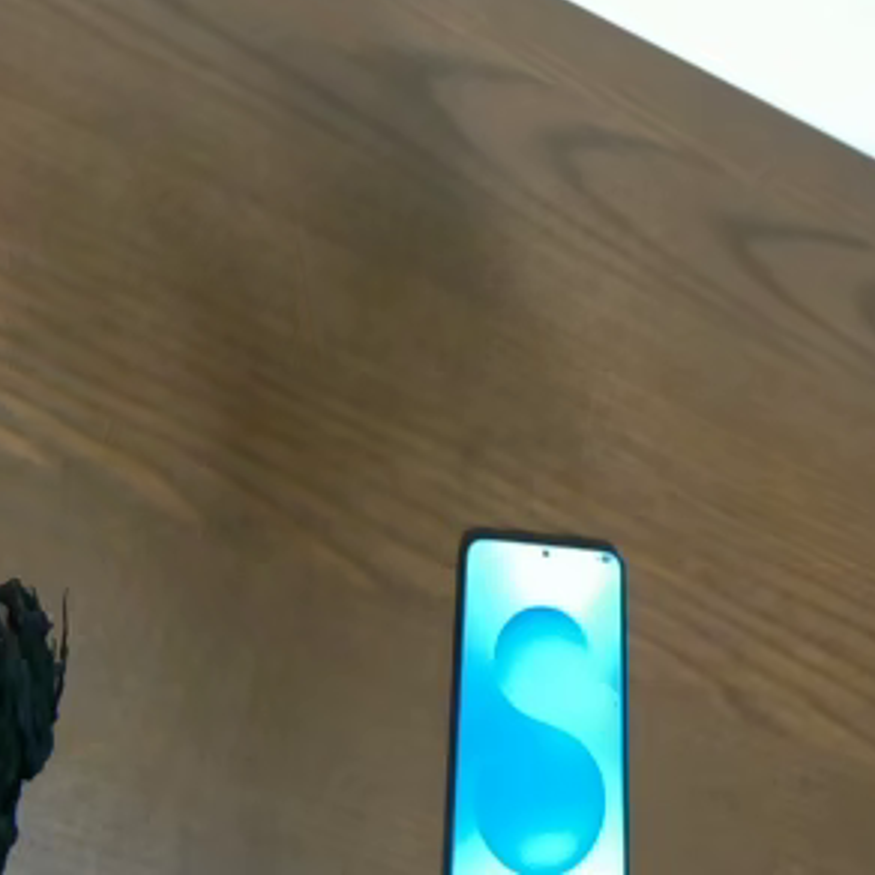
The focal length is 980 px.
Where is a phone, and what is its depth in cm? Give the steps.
Location: (534, 765)
Opposite edges: (453, 702), (624, 702)
Apparent size = 624 − 453 = 171 px
Actual size ≈ 7.4 cm
Distance from the camera = focal length × actual size / apparent size = 980 × 7.4 / 171 = 42.4 cm
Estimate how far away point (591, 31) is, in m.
0.562
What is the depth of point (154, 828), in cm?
34.3
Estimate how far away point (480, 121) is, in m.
0.510
